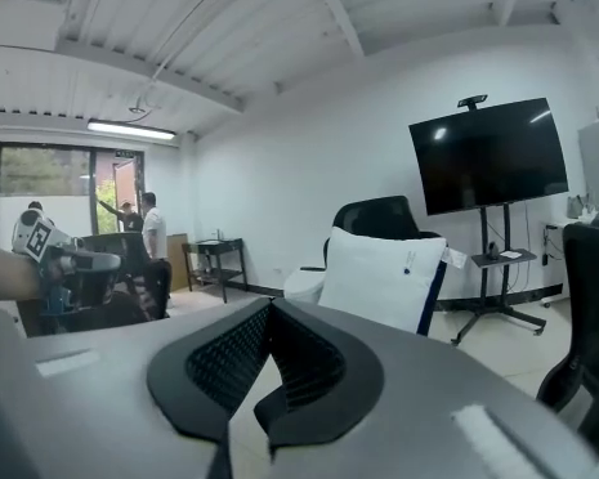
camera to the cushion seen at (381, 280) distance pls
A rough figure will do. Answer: It's about 0.57 meters away.
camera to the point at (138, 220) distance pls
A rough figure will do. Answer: It's about 2.36 meters away.
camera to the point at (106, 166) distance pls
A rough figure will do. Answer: It's about 2.13 meters away.
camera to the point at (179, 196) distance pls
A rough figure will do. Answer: It's about 3.11 meters away.
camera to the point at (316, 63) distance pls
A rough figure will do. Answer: It's about 1.78 meters away.
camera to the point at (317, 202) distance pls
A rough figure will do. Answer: It's about 2.15 meters away.
